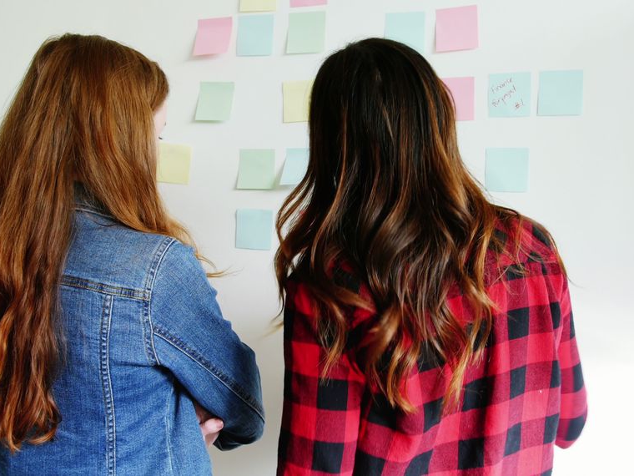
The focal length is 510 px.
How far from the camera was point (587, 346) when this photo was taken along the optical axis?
41.1 inches

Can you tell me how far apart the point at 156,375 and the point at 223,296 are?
552 mm

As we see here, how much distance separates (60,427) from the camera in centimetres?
74

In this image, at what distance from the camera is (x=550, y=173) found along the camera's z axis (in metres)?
1.04

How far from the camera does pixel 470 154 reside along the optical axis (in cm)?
109

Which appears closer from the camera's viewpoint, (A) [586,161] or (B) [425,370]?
(B) [425,370]

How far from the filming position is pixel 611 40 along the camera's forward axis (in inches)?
39.1

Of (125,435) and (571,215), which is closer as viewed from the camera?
(125,435)

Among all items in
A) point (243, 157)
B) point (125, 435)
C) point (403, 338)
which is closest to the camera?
point (403, 338)

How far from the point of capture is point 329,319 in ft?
2.05

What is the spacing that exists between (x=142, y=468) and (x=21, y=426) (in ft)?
0.58

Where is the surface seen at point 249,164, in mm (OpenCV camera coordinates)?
(-166, -179, 1261)

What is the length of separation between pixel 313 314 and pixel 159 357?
9.7 inches

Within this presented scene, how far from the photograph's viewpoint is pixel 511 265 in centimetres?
64

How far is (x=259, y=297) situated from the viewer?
1.28 m

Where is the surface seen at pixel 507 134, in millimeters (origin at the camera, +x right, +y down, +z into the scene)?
(404, -220, 1062)

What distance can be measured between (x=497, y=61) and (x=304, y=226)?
0.66 meters

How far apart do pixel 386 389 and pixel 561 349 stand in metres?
0.34

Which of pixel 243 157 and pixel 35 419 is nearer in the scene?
pixel 35 419

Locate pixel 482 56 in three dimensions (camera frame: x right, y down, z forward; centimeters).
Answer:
(36, -39, 108)

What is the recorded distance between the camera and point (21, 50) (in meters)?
1.48

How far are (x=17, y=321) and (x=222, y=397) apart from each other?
1.01 ft

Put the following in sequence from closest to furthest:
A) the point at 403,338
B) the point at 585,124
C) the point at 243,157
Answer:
1. the point at 403,338
2. the point at 585,124
3. the point at 243,157
